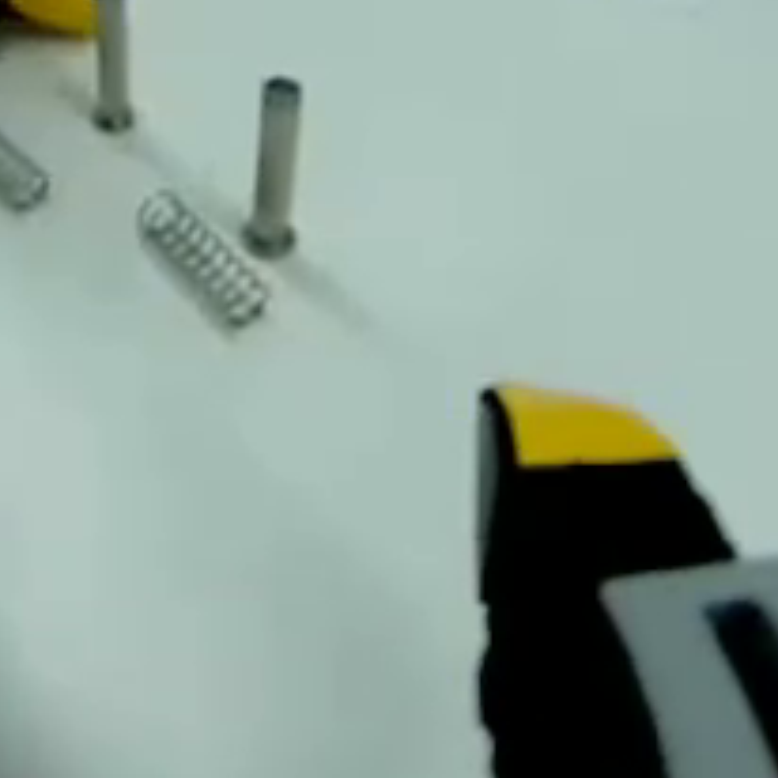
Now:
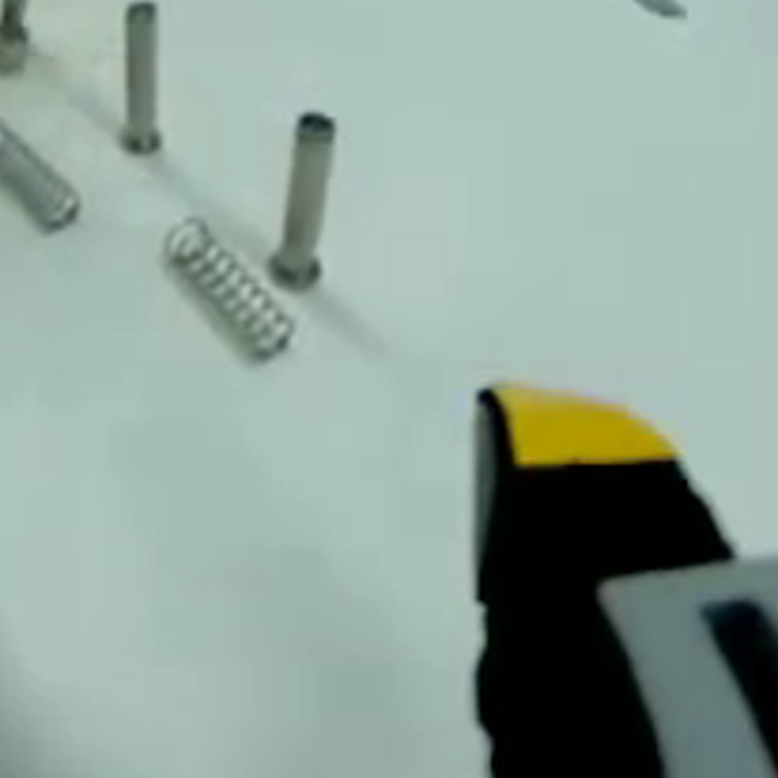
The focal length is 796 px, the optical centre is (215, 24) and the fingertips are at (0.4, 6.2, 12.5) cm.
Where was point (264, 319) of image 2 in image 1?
[238, 287]
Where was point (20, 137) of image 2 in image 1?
out of view
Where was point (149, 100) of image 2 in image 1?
[120, 77]
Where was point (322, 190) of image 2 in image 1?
[293, 156]
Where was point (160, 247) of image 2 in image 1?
[133, 221]
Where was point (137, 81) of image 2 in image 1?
[108, 59]
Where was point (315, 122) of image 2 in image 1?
[282, 87]
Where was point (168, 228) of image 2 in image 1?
[139, 202]
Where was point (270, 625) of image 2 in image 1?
[259, 600]
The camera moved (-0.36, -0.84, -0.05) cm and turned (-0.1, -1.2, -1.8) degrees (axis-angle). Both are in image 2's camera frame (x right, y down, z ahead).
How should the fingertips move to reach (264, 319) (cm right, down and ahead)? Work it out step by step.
Same point in image 1: (238, 287)
Lens distortion: too large to triangulate
Depth by eye ≈ 21.7 cm
Right of the camera ≈ 1.4 cm
Down from the camera ≈ 8.5 cm
Offset = (right, down, depth) − fingertips = (1.4, 8.5, 21.7) − (0.4, 6.2, 12.5) = (1.0, 2.3, 9.2) cm
Between the fingers? no
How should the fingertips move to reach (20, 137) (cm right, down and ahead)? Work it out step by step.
Same point in image 1: out of view, so can't triangulate
Depth by eye ≈ 30.2 cm
Right of the camera ≈ -7.6 cm
Down from the camera ≈ 4.4 cm
Offset = (right, down, depth) − fingertips = (-7.6, 4.4, 30.2) − (0.4, 6.2, 12.5) = (-8.0, -1.8, 17.7) cm
Between the fingers? no
